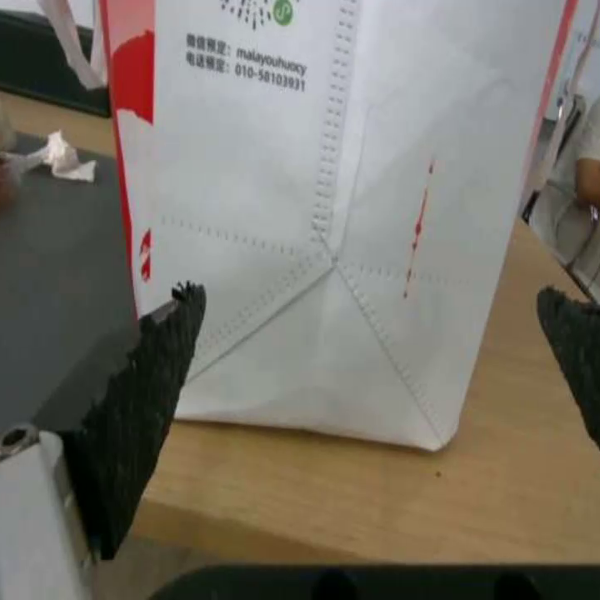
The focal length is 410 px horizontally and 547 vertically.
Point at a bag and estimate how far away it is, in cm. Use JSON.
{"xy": [323, 155], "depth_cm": 20.5}
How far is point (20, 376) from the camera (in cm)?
27.0
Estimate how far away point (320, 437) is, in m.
0.265
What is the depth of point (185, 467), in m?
0.230
